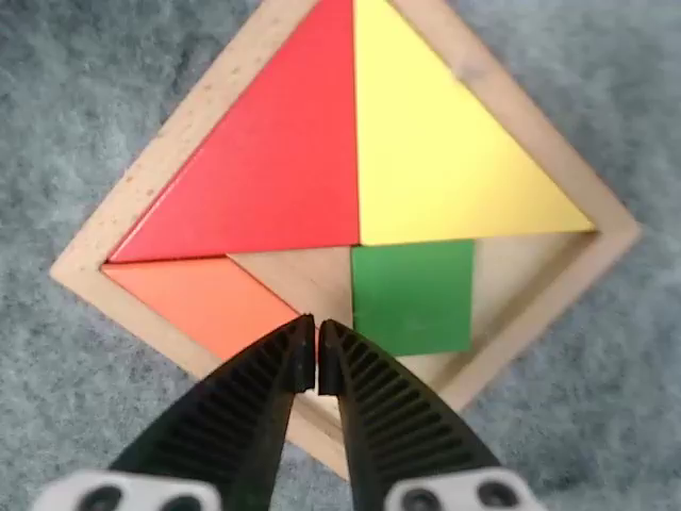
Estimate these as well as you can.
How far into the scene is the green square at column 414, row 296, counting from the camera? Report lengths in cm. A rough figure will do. I'd say 14 centimeters.
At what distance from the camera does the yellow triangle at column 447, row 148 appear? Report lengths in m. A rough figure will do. Roughly 0.13 meters.
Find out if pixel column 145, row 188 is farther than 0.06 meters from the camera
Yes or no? Yes
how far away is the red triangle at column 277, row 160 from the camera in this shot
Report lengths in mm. That's 131 millimeters.
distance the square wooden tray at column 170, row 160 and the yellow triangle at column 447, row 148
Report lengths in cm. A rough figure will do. Just about 8 centimeters.
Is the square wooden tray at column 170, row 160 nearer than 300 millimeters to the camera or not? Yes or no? Yes
